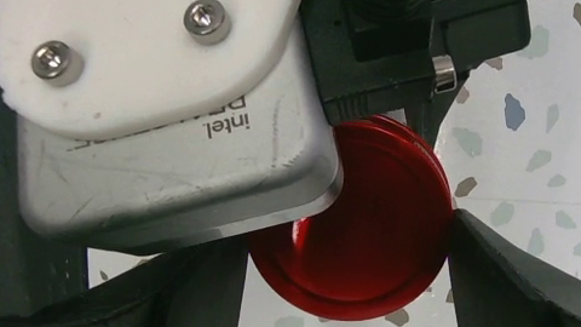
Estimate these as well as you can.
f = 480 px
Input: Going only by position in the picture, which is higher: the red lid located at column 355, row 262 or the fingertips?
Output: the fingertips
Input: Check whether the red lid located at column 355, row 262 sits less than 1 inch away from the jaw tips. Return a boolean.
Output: true
